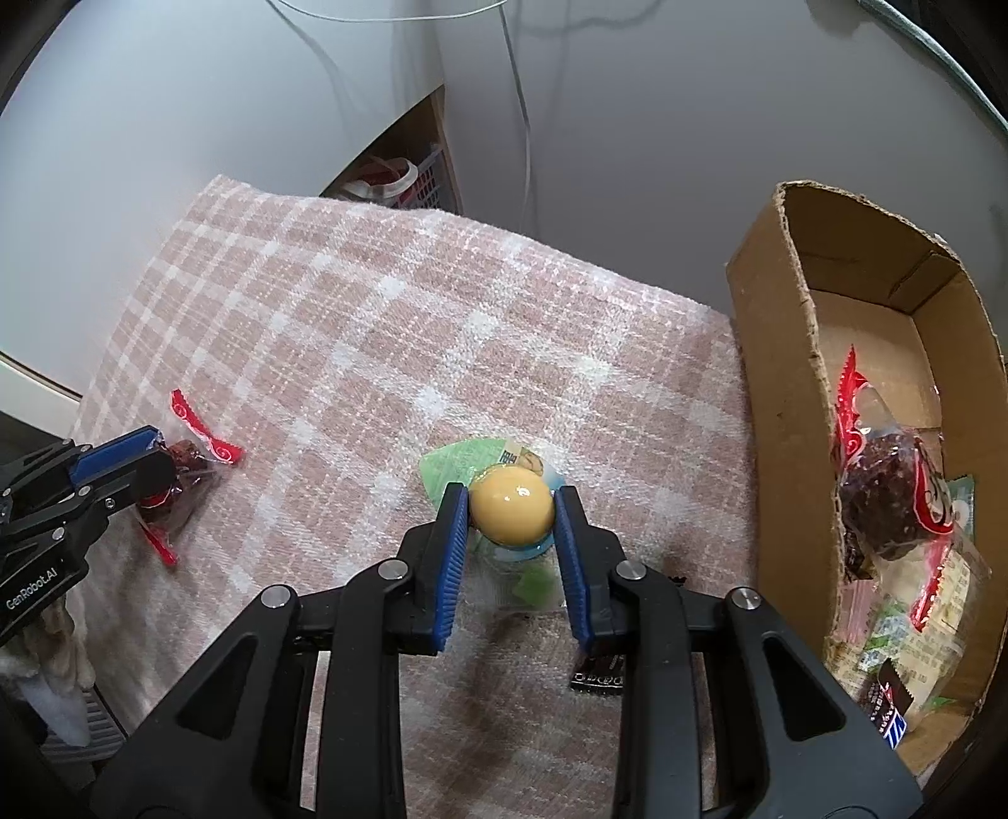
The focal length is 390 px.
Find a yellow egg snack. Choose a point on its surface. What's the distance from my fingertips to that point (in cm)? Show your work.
Where the fingertips would meet: pixel (509, 505), depth ≈ 12.9 cm
Yellow egg snack: pixel (509, 499), depth ≈ 11.3 cm
Ahead = object depth - fingertip depth = 11.3 - 12.9 = -1.6 cm
Right of the fingertips ≈ 0.0 cm
Down from the fingertips ≈ -0.6 cm
Distance = √(ahead² + right² + down²) = √((-1.6)² + 0.0² + (-0.6)²) = 1.7 cm
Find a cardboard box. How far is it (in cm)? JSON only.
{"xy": [827, 271], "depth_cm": 13.6}
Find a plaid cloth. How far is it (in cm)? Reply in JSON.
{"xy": [341, 339], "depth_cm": 16.0}
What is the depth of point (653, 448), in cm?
13.6
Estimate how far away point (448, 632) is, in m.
0.07
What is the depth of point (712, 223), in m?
0.48
